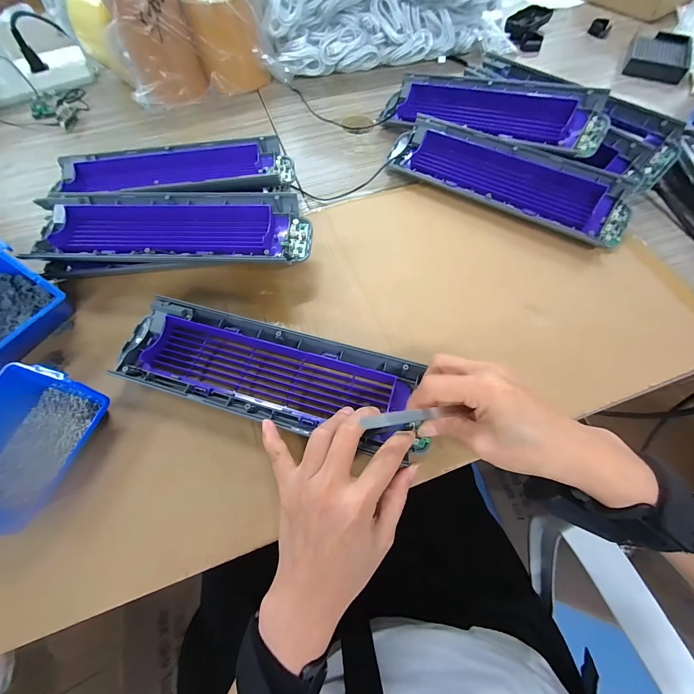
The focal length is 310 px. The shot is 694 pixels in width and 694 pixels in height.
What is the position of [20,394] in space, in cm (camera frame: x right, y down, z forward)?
(-27.2, 4.0, 26.1)

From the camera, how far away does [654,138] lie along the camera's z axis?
375 mm

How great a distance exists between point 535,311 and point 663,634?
1.045 ft

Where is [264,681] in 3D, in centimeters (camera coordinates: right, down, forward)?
(-4.9, 19.9, 18.6)

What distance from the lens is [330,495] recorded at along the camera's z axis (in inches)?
7.82

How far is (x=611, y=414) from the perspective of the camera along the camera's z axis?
423 millimetres

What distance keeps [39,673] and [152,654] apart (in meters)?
0.236

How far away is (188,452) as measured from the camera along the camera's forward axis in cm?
26.4

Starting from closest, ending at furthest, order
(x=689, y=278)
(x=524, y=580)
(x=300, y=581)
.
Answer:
(x=300, y=581) → (x=689, y=278) → (x=524, y=580)

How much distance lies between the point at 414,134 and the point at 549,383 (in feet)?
1.177

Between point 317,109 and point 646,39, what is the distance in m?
0.683

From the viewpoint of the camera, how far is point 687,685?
10.77 inches

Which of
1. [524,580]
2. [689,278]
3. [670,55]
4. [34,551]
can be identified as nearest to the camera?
[34,551]

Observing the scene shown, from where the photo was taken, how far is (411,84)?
467mm

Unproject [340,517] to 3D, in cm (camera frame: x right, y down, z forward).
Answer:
(-0.4, 10.6, 19.4)

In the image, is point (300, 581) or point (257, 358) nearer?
point (300, 581)

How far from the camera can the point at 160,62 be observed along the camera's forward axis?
0.476 metres

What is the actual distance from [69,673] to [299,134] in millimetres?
836

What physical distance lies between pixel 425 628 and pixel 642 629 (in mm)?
198

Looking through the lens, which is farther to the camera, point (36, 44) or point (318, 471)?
point (36, 44)

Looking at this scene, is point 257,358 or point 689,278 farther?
point 689,278

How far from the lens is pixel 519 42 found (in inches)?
24.13

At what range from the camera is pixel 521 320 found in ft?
1.014
